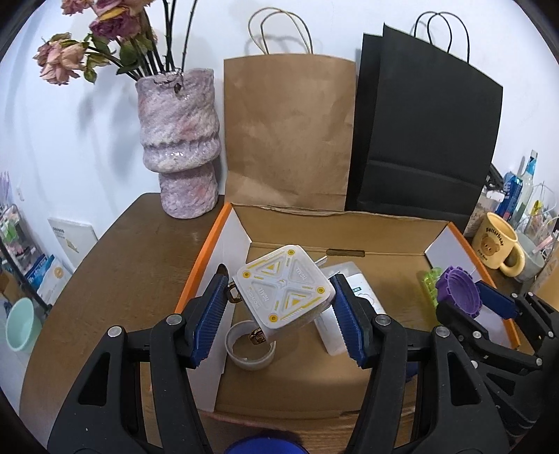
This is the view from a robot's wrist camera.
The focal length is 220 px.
Could you tell me how far apart pixel (150, 94) and pixel (307, 224) really are? Say it as you would aloud.

two hundred seventy-three millimetres

Roughly how much farther back than pixel (358, 270) is pixel (307, 224)? Say it as you would aloud.

sixty-one millimetres

What distance separates pixel (199, 95) from pixel (157, 149)? Say it as you would aloud.

ninety-three millimetres

how far between pixel (358, 270) and pixel (259, 152)
Say it as you would aloud.

two hundred twenty-one millimetres

At what distance from the camera does pixel (157, 149) appear? Say it as you would aloud.

two hundred fifty-five millimetres

